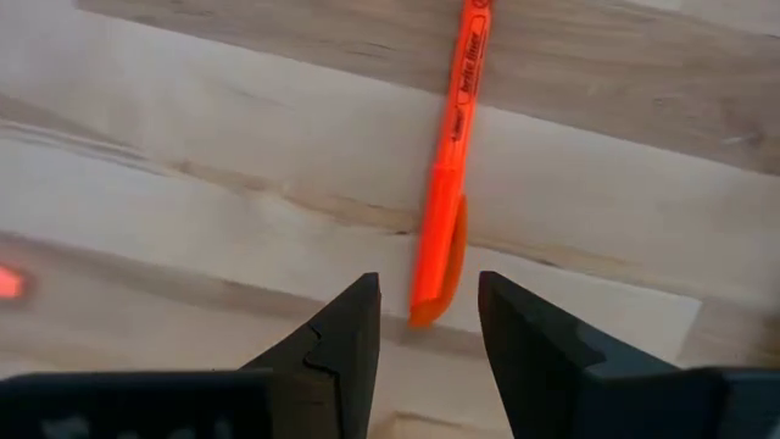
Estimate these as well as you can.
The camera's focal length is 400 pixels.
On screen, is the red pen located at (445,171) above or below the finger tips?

above

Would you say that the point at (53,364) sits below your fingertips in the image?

yes

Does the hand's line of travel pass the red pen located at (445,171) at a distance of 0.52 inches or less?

no

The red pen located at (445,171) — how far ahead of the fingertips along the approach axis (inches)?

1.8

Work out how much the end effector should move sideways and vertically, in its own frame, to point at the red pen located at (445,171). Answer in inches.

right 0.3, up 0.9

